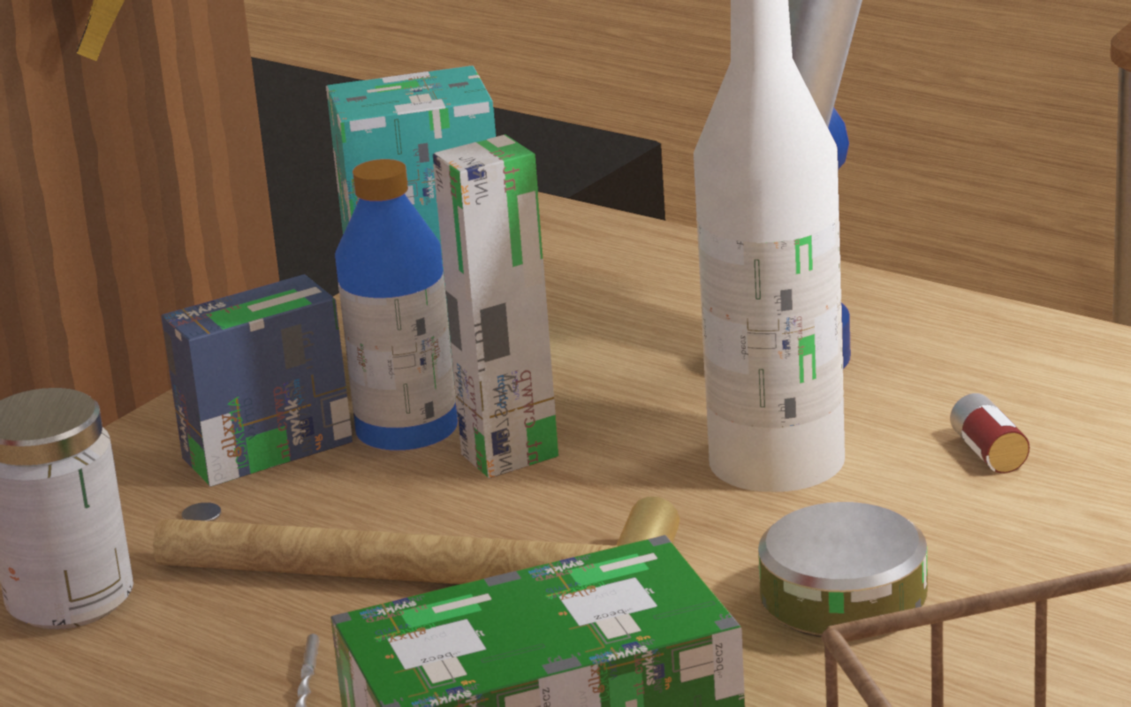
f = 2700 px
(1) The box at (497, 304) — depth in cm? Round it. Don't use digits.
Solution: One hundred forty-eight centimetres.
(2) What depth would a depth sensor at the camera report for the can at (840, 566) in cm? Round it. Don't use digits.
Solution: One hundred thirty-four centimetres.
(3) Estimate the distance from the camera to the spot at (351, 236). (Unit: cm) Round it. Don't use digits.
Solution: One hundred fifty-two centimetres.
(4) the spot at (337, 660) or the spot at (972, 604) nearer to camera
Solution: The spot at (972, 604).
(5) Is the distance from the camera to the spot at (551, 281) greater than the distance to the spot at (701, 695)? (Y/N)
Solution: Y.
